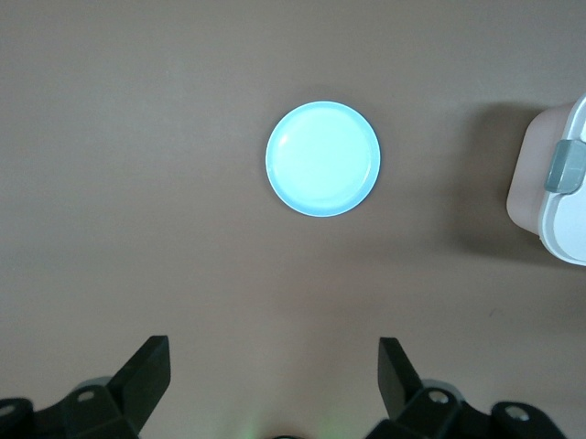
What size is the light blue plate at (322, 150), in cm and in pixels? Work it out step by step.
Real size ≈ 18.5 cm
Opposite edges: (322, 101), (322, 216)
Size in the image = 216 − 101 = 115 px
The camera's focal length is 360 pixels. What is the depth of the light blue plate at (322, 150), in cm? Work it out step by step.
Depth = focal length × real size / size in the image = 360 × 18.5 / 115 = 57.9 cm
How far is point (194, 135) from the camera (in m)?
0.59
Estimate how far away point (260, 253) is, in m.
0.63
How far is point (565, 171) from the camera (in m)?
0.43
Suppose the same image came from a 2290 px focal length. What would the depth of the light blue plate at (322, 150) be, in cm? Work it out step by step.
Depth = focal length × real size / size in the image = 2290 × 18.5 / 115 = 368.4 cm
